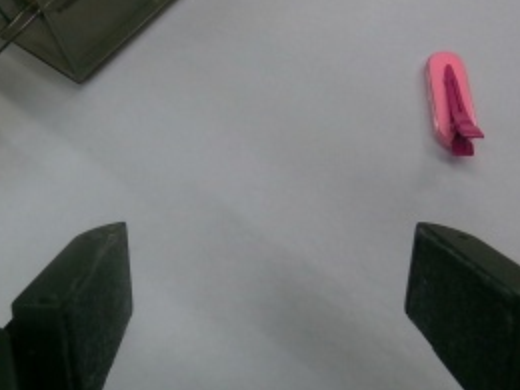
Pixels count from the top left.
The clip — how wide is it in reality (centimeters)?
1.6 centimetres.
